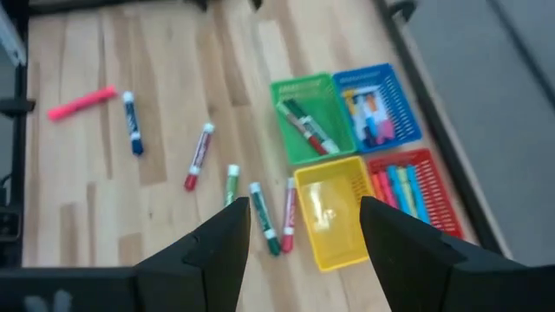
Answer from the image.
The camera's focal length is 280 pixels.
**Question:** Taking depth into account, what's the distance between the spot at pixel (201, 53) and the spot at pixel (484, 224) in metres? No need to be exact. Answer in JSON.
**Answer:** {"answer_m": 0.60}

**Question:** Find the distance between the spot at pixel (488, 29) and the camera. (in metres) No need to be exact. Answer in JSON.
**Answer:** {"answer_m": 1.72}

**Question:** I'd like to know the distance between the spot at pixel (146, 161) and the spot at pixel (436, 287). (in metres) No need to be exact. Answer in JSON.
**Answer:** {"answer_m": 0.50}

